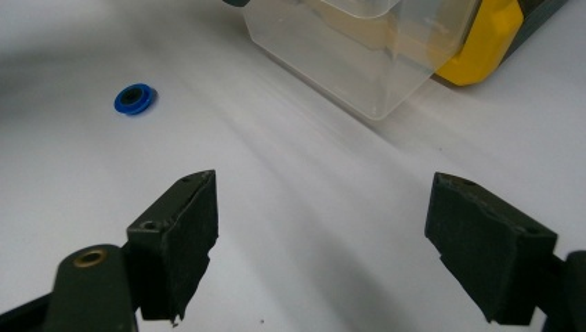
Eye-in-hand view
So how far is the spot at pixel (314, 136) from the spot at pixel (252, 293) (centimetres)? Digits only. 9.7
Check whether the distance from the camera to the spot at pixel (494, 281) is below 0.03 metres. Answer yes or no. No.
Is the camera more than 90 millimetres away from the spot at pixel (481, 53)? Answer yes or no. Yes.
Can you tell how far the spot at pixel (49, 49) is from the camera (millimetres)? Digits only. 286
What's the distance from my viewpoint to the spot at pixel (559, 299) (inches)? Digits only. 2.4
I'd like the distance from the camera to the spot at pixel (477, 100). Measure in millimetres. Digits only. 183
